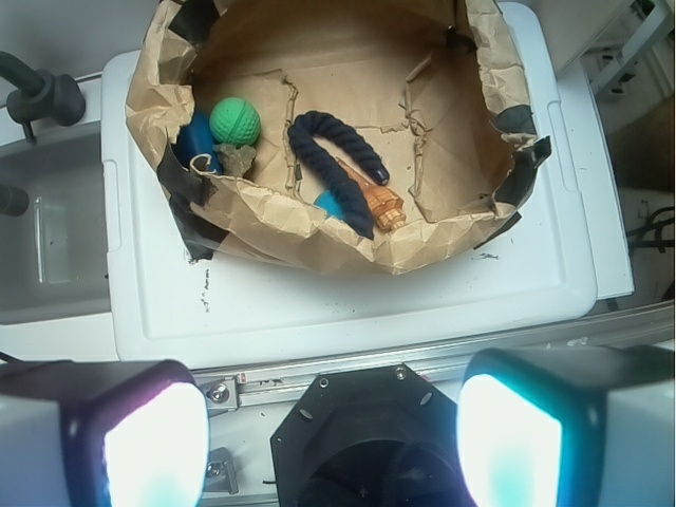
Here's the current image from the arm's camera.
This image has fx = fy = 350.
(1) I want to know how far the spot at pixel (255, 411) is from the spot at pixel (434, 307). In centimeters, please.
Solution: roughly 17.6 centimeters
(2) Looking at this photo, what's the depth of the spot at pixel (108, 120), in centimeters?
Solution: roughly 31.5 centimeters
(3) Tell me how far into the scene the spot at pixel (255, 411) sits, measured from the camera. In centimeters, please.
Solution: roughly 29.2 centimeters
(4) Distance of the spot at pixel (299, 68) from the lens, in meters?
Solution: roughly 0.304 meters
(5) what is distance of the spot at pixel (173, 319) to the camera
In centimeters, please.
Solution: roughly 29.8 centimeters
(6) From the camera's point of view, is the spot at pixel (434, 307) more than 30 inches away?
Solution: nope
